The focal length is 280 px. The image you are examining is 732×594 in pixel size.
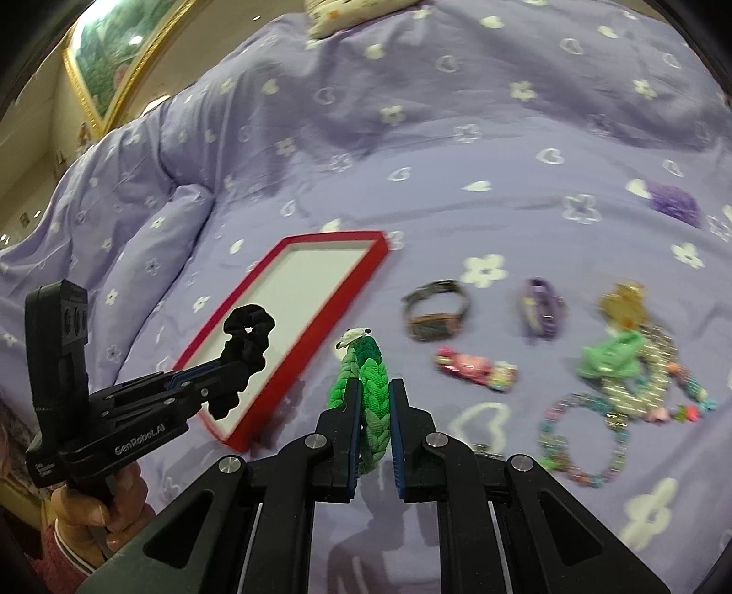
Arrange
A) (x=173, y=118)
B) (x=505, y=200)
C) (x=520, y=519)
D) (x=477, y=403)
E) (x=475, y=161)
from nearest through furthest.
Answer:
(x=520, y=519)
(x=477, y=403)
(x=505, y=200)
(x=475, y=161)
(x=173, y=118)

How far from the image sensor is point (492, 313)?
0.220 metres

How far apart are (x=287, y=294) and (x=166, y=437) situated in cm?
28.5

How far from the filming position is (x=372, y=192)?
0.429m

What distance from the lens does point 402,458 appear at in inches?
2.86

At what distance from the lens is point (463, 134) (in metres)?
0.391

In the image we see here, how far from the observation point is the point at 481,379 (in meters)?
0.184

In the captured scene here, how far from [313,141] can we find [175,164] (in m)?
0.550

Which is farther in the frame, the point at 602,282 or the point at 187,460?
the point at 187,460

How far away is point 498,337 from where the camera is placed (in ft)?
0.669

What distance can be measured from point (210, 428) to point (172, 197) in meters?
0.862

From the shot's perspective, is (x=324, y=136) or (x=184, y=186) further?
(x=184, y=186)

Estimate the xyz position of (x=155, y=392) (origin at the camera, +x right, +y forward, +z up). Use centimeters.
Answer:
(-16.8, 16.5, -6.2)

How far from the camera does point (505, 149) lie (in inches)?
13.72

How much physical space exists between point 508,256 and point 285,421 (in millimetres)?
259

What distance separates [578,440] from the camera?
0.127 meters

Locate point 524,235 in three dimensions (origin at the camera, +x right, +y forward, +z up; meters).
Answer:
(0.158, 0.254, 0.081)

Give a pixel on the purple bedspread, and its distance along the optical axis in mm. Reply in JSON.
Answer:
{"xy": [412, 137], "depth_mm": 430}
